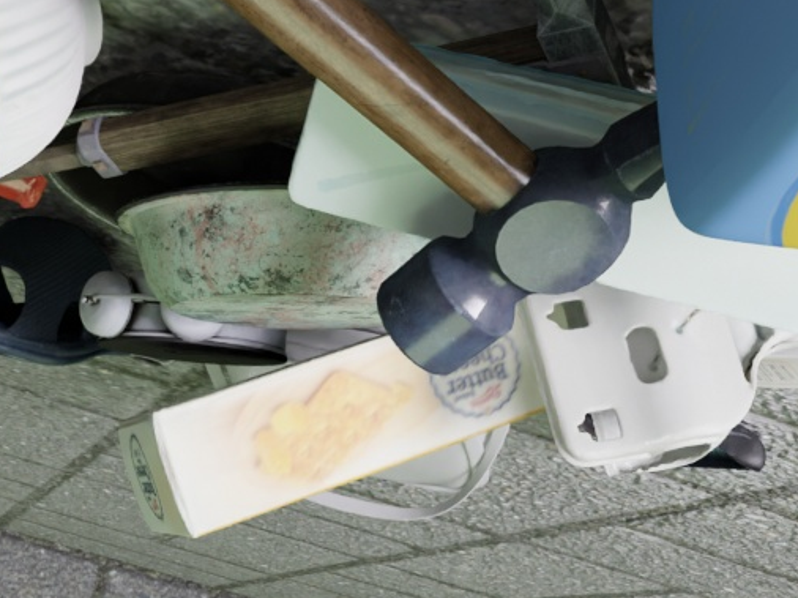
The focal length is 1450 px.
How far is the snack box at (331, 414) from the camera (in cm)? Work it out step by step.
Edges: (133, 485), (530, 349)
Real size ≈ 19.6 cm
Size in the image = √((530 - 133)² + (485 - 349)²) = 420 px
Distance from the camera = focal length · real size / size in the image = 1450 · 19.6 / 420 = 67.7 cm
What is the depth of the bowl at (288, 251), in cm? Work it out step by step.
Edges: (121, 214), (422, 248)
Real size ≈ 12.8 cm
Size in the image = √((422 - 121)² + (248 - 214)²) = 303 px
Distance from the camera = focal length · real size / size in the image = 1450 · 12.8 / 303 = 61.3 cm
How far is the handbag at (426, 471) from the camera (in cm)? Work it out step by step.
Edges: (208, 366), (432, 519)
Real size ≈ 16.5 cm
Size in the image = √((432 - 208)² + (519 - 366)²) = 271 px
Distance from the camera = focal length · real size / size in the image = 1450 · 16.5 / 271 = 88.3 cm
